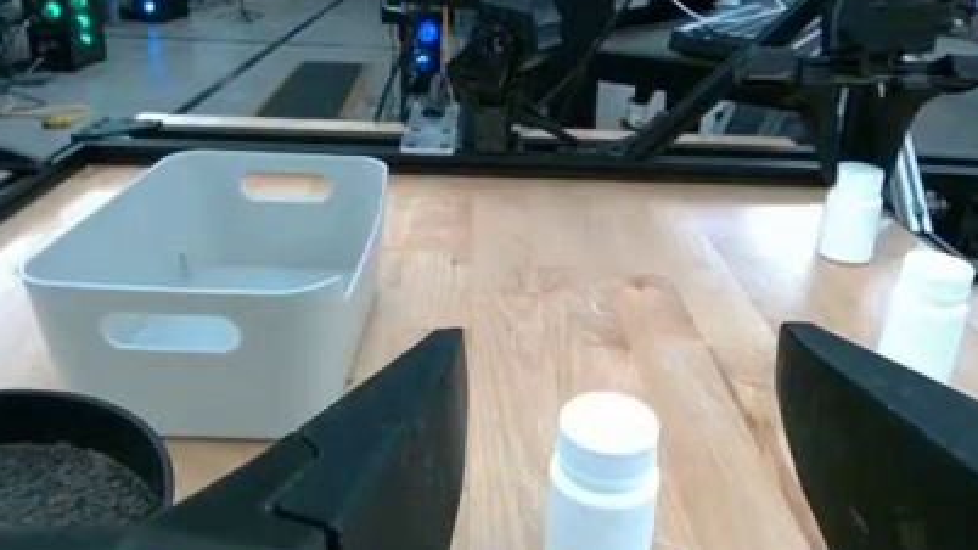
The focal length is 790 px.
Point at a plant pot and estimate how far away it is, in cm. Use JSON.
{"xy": [15, 431], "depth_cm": 25.0}
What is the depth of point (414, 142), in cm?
76.2
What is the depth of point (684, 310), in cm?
52.7
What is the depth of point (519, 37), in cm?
69.3
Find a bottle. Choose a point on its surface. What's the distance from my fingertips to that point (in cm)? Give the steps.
Where the fingertips would meet: pixel (617, 353), depth ≈ 11.0 cm
Bottle: pixel (604, 480), depth ≈ 27.7 cm
Forward = object depth - fingertip depth = 27.7 - 11.0 = 16.7 cm
Right of the fingertips ≈ 1.1 cm
Down from the fingertips ≈ 7.4 cm
Straight-line distance = √(forward² + right² + down²) = √(16.7² + 1.1² + 7.4²) = 18.3 cm
